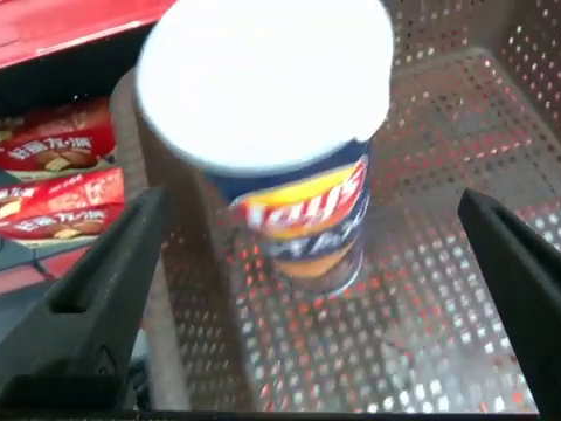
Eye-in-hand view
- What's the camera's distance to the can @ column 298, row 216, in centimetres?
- approx. 13.6 centimetres
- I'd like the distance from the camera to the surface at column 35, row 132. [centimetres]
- approx. 57.4 centimetres
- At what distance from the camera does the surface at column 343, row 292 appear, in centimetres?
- approx. 30.0 centimetres
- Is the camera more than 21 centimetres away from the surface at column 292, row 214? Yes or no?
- no
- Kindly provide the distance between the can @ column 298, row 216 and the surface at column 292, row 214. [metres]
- approx. 0.003 metres
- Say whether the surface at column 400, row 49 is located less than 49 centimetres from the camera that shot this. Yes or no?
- yes
